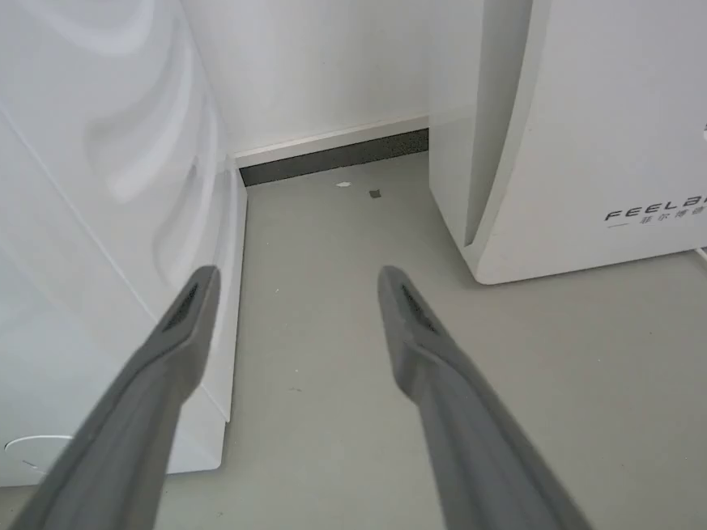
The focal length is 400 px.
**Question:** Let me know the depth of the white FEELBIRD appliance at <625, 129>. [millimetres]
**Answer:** 353 millimetres

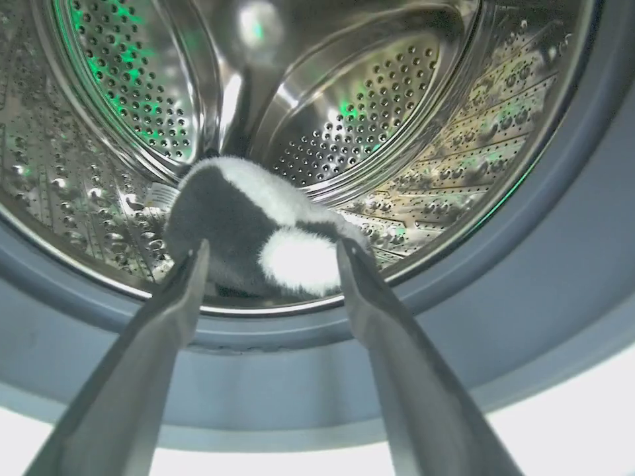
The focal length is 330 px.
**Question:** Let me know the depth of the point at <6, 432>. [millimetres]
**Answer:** 157 millimetres

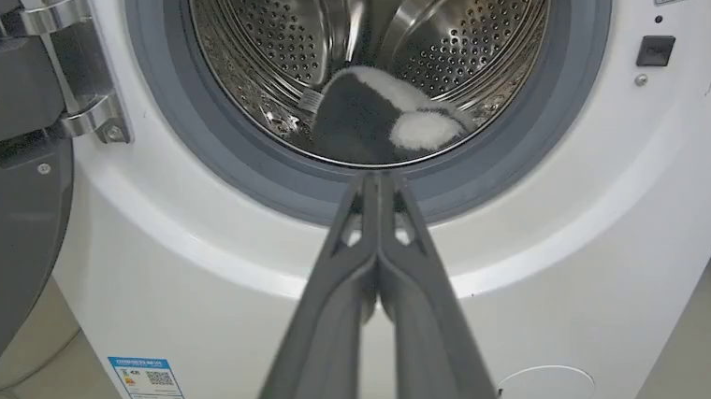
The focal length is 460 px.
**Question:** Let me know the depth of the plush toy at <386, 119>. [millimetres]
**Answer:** 493 millimetres

